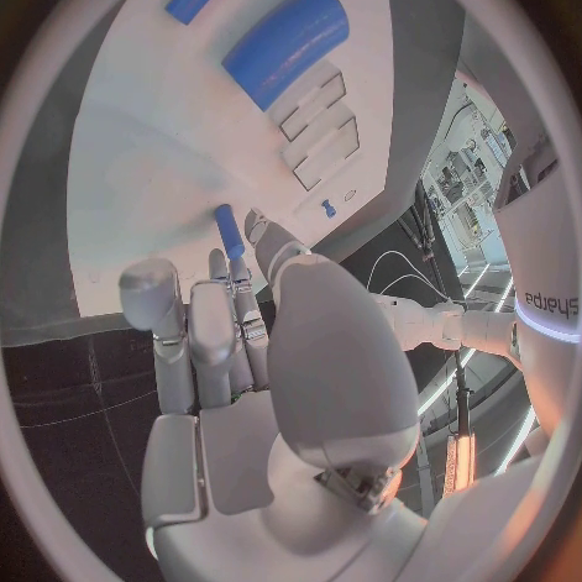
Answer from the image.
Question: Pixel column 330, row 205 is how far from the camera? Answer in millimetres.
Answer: 221

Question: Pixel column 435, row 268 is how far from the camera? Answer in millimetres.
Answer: 572

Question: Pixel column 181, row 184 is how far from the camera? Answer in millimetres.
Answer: 98

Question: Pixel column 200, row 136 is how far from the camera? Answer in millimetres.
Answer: 82

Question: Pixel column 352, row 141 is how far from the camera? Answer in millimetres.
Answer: 128

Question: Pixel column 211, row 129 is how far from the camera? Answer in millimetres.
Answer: 82

